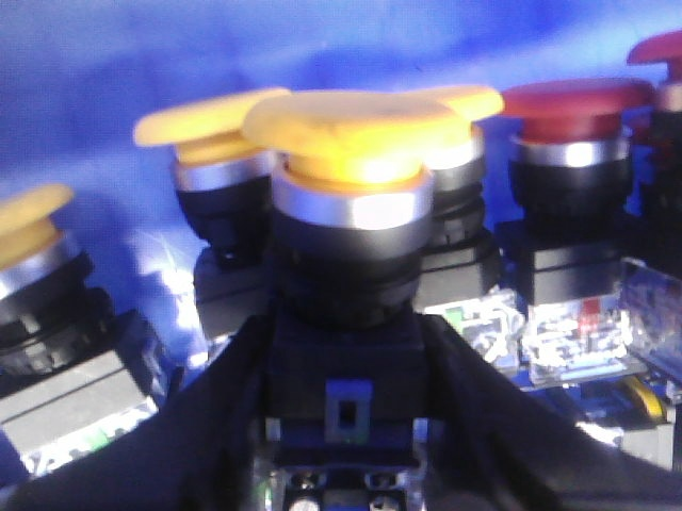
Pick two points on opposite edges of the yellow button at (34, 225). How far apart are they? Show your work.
Actual size ~ 1.3 cm
Edges: (22, 194), (43, 247)
Size in pixels = sqrt((43 - 22)**2 + (247 - 194)**2) = 57 px
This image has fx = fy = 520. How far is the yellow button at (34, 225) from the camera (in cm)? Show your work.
Depth = focal length * actual size / size in pixels = 520 * 1.3 / 57 = 11.9 cm
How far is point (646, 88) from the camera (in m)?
0.116
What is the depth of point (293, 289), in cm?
10.1
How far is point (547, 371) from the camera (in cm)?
14.2
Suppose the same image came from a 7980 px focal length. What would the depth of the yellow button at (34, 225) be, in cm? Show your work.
Depth = focal length * actual size / size in pixels = 7980 * 1.3 / 57 = 182.0 cm
